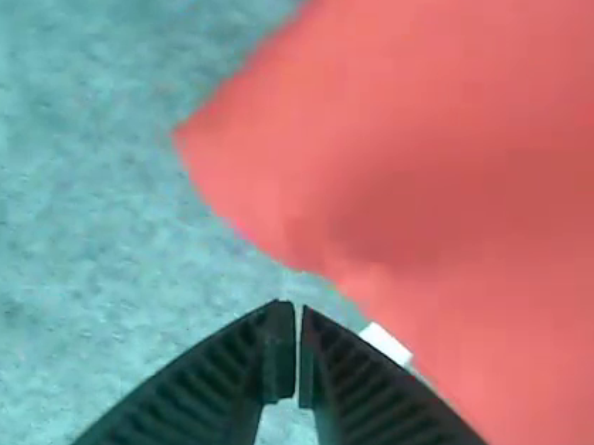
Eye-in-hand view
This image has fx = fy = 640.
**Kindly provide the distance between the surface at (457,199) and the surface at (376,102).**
Estimated: 1.3 inches.

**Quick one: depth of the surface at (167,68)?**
Maybe 6.3 inches.

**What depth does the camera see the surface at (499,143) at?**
Looks like 6.1 inches.

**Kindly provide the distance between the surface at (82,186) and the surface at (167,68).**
It's about 1.6 inches.

